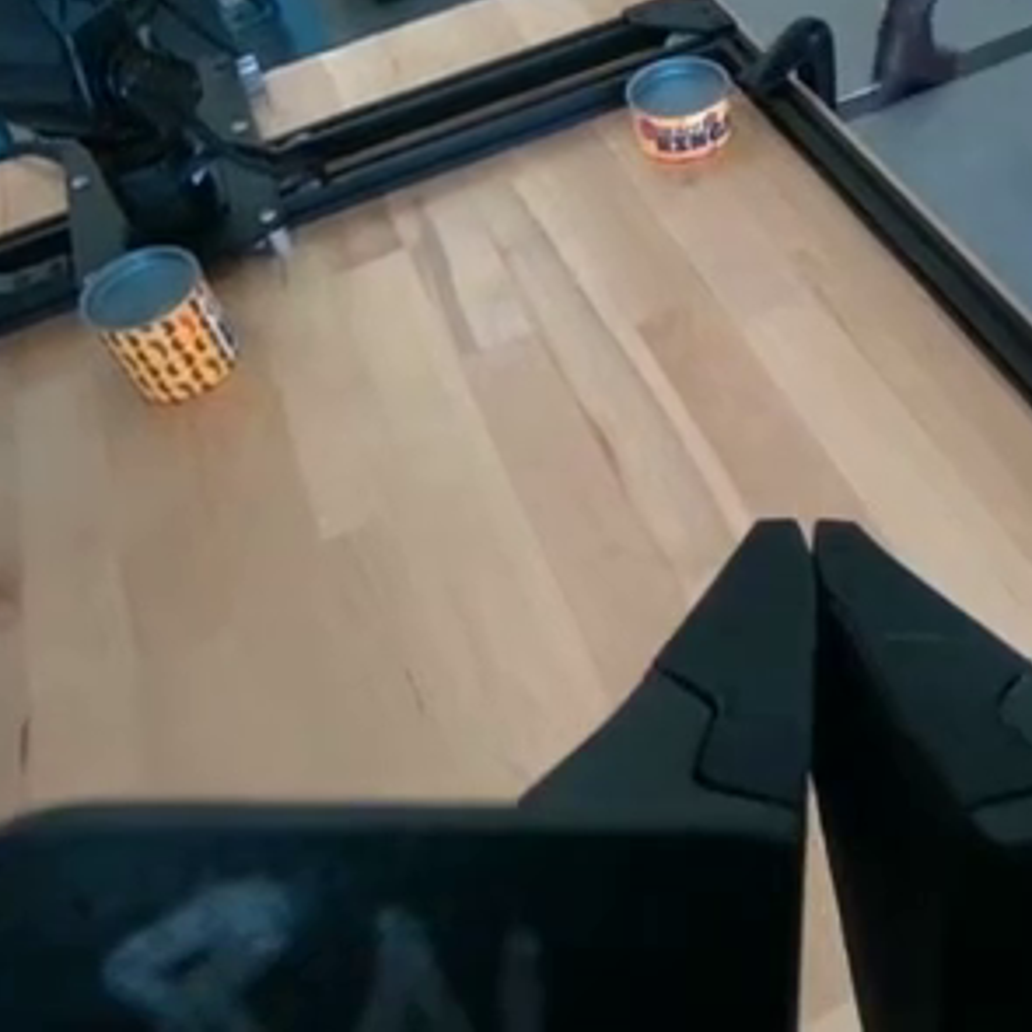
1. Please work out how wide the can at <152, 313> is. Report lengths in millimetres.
roughly 60 millimetres
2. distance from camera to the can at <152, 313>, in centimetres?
roughly 59.0 centimetres
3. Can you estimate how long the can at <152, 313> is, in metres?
roughly 0.086 metres
